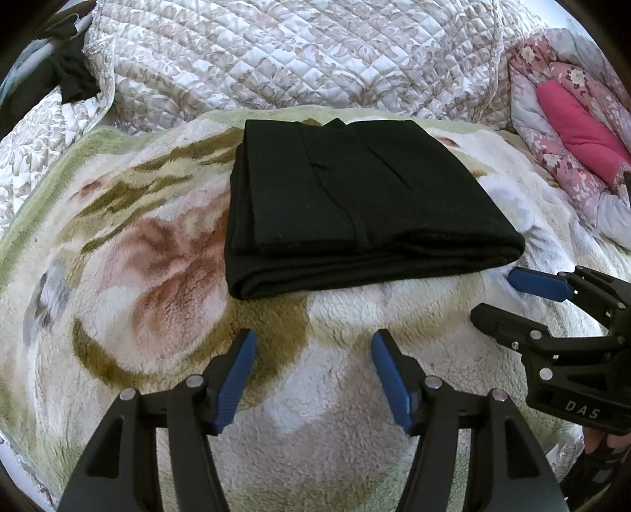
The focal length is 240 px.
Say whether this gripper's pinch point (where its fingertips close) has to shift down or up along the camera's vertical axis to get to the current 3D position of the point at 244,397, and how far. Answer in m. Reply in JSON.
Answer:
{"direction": "down", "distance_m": 0.026}

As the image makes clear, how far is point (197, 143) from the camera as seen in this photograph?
23.6 centimetres

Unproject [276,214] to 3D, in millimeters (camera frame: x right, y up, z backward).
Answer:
(-19, 29, -124)

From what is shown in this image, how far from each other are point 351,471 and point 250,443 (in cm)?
4.8

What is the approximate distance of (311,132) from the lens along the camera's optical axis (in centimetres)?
20.4

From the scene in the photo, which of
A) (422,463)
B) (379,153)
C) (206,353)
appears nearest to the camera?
(422,463)

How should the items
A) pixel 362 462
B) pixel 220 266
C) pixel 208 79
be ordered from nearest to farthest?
1. pixel 362 462
2. pixel 220 266
3. pixel 208 79

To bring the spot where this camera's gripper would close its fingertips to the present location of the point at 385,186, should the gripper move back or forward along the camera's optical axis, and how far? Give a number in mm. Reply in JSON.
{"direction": "forward", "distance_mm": 28}

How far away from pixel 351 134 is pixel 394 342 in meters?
0.204

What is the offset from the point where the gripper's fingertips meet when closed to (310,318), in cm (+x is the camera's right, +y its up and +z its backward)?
(0.0, 0.9, 0.3)

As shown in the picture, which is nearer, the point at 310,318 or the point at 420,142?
the point at 310,318

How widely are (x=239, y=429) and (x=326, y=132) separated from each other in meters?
0.244

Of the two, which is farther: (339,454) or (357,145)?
(357,145)

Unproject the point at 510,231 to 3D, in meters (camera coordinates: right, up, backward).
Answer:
(0.145, 0.028, -0.132)

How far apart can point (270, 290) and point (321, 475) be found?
0.097m

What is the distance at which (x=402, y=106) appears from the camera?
35.8 centimetres

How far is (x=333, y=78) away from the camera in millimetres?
310

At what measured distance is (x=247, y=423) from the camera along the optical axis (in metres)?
0.094

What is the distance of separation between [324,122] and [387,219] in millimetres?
238

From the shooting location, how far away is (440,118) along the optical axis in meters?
0.364

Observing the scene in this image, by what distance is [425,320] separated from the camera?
12.5 cm

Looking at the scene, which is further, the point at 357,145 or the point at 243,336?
the point at 357,145

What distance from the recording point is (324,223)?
0.406ft

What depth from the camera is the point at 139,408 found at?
55 millimetres

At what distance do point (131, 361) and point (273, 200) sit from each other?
134mm

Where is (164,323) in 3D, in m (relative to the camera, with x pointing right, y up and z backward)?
(-0.094, -0.034, -0.130)

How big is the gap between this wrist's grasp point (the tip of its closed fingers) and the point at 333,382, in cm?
3.2
